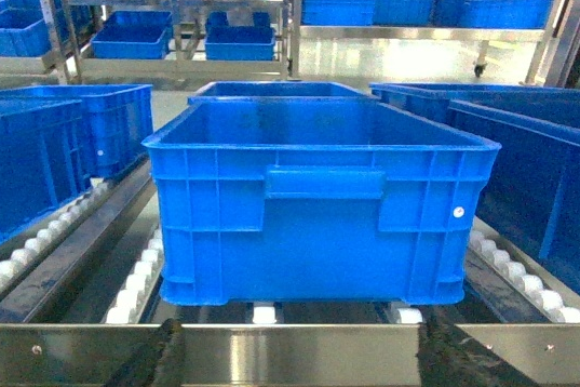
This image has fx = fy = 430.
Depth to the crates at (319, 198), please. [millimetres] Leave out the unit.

379

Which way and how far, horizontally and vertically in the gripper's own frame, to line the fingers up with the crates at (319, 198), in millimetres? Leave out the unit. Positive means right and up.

[+36, -81]

